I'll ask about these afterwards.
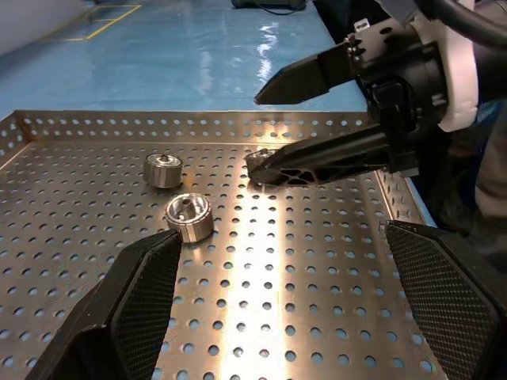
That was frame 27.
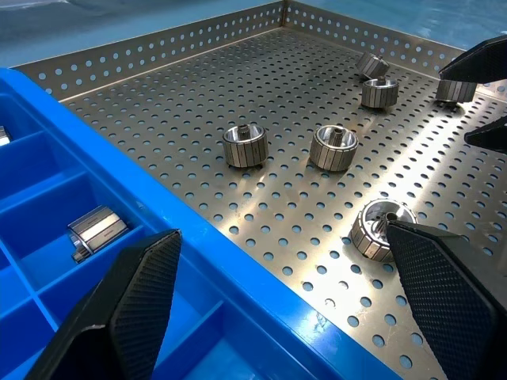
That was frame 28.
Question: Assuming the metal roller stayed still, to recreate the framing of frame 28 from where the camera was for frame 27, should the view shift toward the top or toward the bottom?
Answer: toward the bottom

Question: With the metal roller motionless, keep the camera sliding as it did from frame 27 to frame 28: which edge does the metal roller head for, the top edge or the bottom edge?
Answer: the top edge

